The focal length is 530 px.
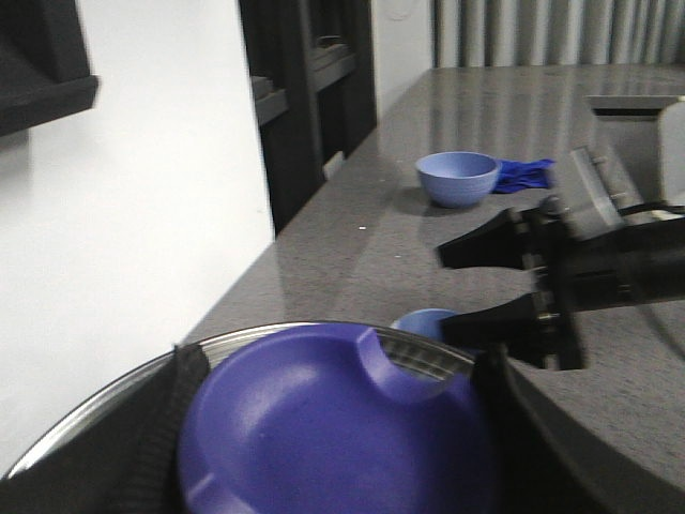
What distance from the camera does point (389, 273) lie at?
741 mm

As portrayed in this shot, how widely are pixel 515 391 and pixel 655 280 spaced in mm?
319

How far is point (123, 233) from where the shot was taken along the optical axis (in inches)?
20.16

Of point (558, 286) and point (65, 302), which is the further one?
point (65, 302)

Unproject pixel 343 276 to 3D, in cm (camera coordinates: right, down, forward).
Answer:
(0.0, 5.8, 73.6)

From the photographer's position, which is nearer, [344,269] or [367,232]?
[344,269]

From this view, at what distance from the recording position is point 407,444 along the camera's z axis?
0.089 metres

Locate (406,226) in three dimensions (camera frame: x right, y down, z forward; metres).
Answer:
(0.104, -0.015, 0.873)

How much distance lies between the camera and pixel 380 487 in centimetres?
8.4

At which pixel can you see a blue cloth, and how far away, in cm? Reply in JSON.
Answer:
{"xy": [524, 172], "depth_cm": 99.9}

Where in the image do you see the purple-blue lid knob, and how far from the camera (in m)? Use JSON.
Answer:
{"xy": [322, 429], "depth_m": 0.091}

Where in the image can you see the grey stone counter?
(503,107)

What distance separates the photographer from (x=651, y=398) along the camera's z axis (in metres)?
0.510

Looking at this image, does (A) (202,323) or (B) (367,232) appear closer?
(A) (202,323)

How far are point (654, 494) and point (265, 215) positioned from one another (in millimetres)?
785

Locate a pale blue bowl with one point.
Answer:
(459,177)

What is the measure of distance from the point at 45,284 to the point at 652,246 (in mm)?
451

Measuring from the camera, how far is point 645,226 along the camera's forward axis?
360 mm

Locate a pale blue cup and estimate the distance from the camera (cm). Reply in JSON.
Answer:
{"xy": [423, 322], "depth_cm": 46.4}

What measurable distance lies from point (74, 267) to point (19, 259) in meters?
0.054

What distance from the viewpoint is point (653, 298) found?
0.357 m

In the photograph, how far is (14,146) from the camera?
0.395 meters
